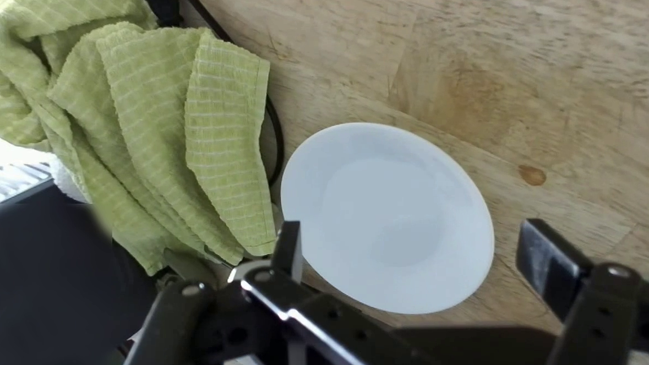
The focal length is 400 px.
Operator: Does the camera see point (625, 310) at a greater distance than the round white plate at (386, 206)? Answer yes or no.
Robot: No
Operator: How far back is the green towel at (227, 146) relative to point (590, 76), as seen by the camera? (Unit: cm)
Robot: 11 centimeters
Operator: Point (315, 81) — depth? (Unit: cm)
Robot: 30 centimeters
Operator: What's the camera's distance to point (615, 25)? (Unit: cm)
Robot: 20 centimeters
